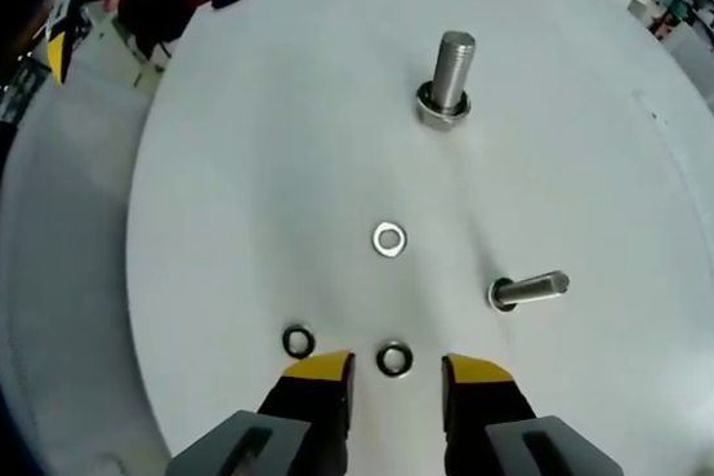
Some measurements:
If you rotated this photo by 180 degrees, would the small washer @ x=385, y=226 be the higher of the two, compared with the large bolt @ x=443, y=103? yes
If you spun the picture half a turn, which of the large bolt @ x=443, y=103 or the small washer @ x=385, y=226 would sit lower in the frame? the large bolt
